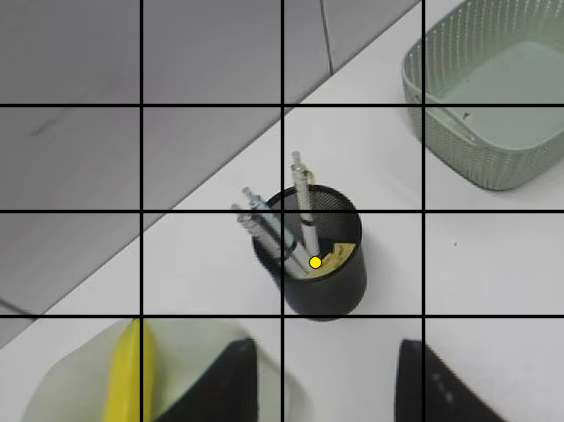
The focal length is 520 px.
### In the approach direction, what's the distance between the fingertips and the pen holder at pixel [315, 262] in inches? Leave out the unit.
10.9

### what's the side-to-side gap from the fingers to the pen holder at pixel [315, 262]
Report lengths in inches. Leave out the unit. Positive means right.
-0.1

